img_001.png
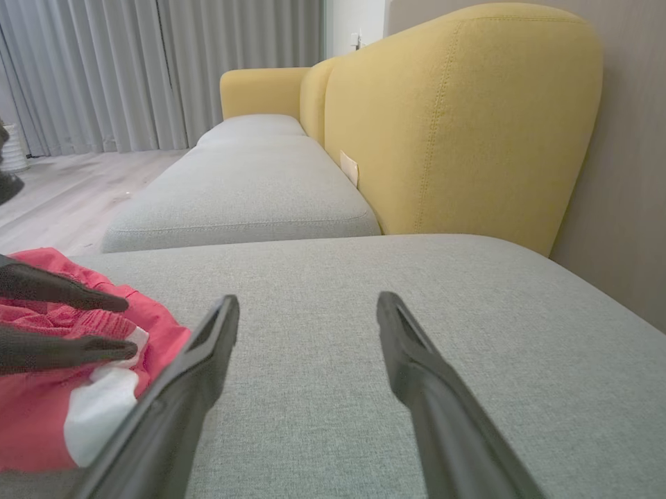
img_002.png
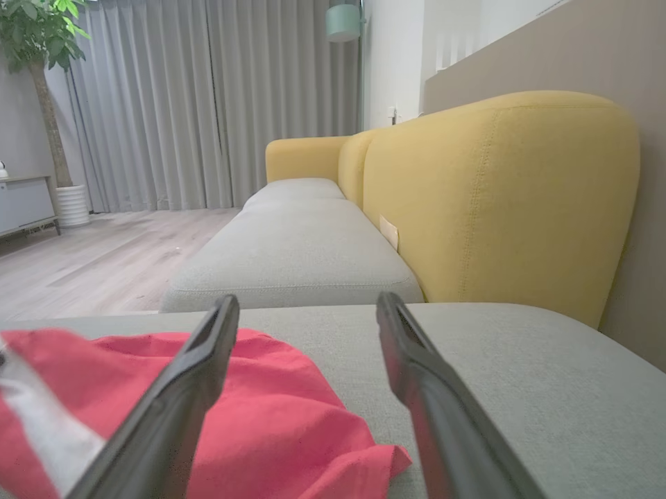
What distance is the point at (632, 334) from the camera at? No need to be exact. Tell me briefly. Close to 621mm.
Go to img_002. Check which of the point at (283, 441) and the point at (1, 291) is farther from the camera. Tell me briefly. It's the point at (1, 291).
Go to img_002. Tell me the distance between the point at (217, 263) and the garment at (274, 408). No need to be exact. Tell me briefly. Around 581mm, point to point.
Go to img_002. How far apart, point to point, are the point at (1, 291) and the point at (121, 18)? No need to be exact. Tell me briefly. I'd say 3047mm.
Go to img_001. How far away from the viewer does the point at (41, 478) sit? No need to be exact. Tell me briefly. Roughly 158mm from the viewpoint.
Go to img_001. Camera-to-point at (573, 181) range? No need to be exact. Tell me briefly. Close to 632mm.
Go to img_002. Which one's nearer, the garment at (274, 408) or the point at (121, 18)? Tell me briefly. The closer one is the garment at (274, 408).
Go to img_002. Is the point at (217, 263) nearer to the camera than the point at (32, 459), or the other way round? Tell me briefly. The point at (32, 459) is closest.
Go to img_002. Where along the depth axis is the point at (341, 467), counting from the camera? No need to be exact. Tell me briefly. About 195mm from the camera.
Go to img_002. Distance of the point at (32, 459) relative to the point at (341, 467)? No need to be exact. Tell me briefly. approx 175mm
